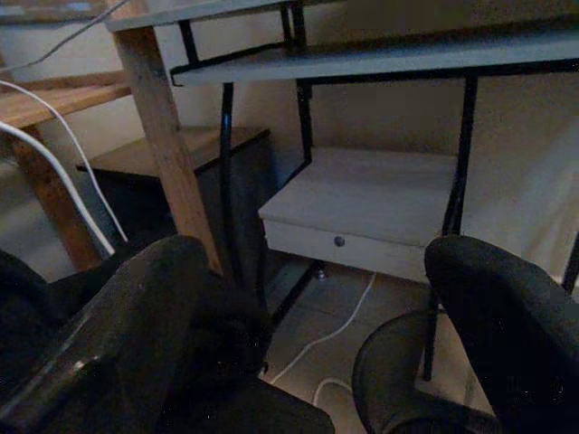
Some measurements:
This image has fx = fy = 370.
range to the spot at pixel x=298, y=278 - 39.7 in
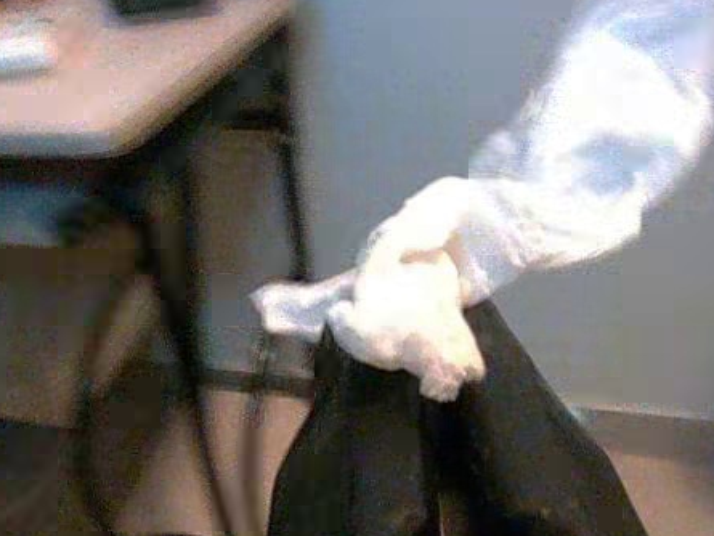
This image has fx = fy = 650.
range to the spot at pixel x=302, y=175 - 33.2 in
